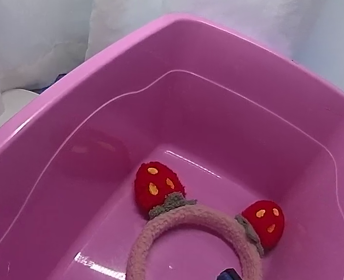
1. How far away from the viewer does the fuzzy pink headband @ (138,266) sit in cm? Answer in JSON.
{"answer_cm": 27.3}
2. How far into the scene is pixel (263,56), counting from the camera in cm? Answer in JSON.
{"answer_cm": 29.9}
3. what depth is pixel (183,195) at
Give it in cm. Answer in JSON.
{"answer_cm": 32.5}
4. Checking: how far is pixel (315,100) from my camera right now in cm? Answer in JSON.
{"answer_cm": 29.5}
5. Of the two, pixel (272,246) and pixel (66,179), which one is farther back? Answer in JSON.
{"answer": "pixel (272,246)"}
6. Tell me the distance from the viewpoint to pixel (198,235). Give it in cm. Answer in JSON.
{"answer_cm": 33.6}
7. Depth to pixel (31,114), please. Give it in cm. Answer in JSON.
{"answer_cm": 16.4}
